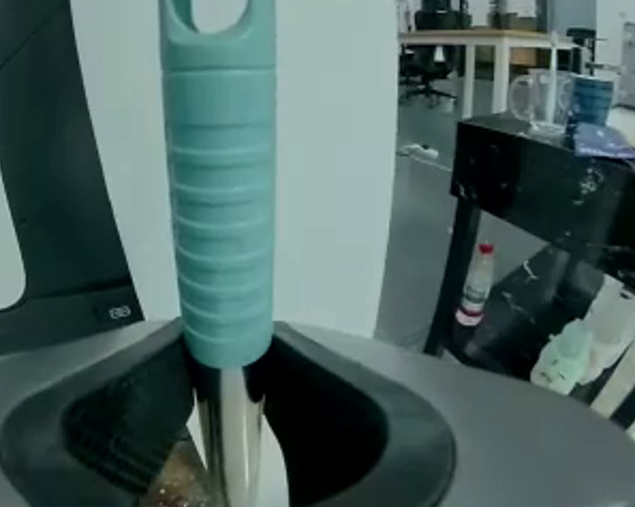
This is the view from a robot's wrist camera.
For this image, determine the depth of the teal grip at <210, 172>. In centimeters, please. Its depth is about 7.5 cm.
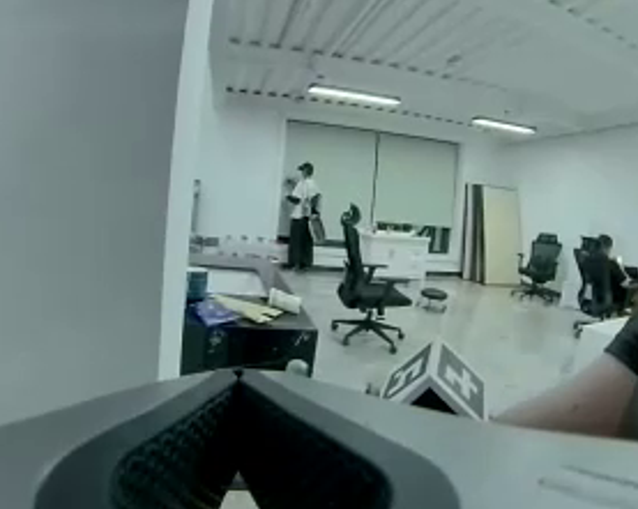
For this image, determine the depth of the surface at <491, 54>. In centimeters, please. Its depth is about 317.5 cm.
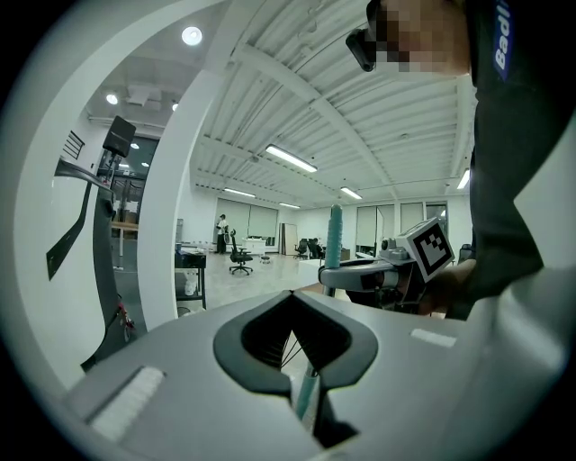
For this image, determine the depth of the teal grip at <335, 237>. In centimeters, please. Its depth is about 19.9 cm.
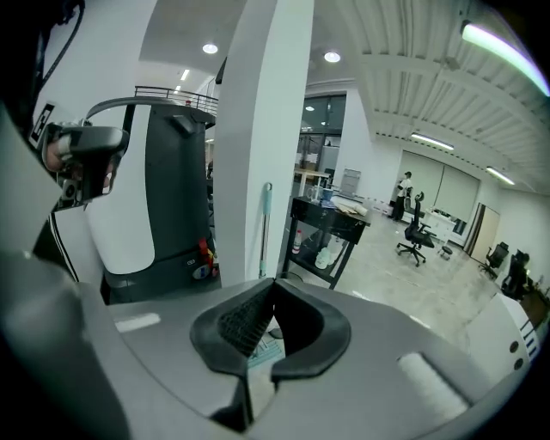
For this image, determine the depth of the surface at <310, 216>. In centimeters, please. Its depth is about 83.6 cm.
